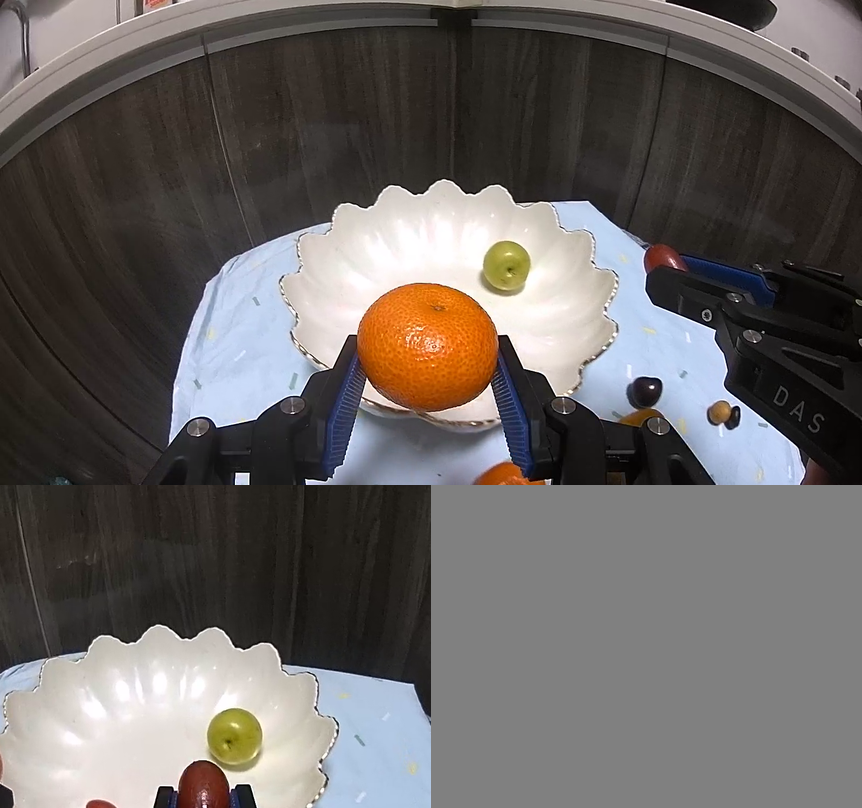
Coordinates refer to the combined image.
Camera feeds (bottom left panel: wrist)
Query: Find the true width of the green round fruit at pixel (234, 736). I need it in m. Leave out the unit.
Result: 0.046
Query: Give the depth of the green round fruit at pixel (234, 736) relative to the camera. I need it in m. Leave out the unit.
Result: 0.303
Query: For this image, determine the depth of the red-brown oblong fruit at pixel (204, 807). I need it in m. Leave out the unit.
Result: 0.113
